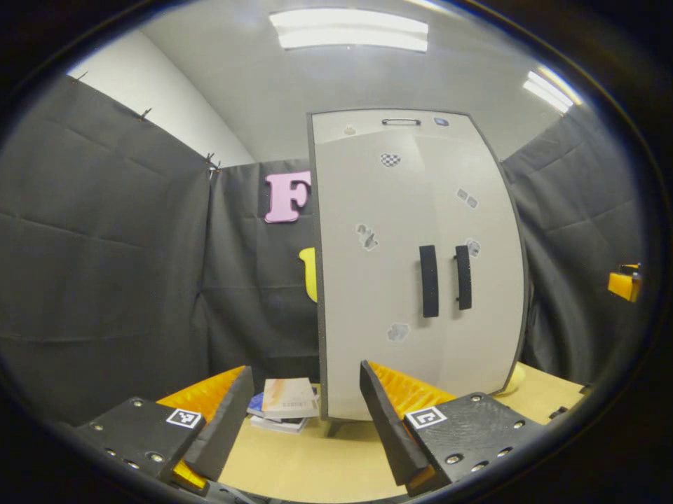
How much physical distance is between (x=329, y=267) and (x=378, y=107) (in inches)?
23.87

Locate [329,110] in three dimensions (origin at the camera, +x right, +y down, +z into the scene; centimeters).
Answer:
(-0.2, -53.8, 61.6)

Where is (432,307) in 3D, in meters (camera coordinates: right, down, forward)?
(0.186, 0.117, 0.388)

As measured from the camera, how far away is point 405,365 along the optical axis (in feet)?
1.358

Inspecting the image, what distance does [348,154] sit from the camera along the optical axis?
1.723ft

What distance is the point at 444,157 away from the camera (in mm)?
488

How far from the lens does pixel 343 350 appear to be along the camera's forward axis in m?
0.464

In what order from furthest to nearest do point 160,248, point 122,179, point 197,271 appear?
1. point 197,271
2. point 160,248
3. point 122,179

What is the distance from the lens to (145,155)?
70.2cm

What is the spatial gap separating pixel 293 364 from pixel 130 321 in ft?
2.918

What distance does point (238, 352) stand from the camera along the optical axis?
1080mm

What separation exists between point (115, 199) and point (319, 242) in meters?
0.896

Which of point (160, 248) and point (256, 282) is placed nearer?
point (160, 248)

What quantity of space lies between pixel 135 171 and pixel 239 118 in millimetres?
1916

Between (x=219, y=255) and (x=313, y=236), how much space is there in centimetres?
55.8

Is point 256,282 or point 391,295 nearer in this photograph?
point 391,295

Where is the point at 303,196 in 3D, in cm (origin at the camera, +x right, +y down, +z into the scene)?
(-18.8, -38.0, 129.5)

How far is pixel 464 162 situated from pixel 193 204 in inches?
52.17

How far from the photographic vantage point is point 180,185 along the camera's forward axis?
98.2 cm

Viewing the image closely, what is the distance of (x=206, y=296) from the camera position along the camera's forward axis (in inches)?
43.85

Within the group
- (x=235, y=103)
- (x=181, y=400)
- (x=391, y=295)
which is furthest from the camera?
(x=235, y=103)

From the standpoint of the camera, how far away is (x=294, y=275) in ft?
3.915
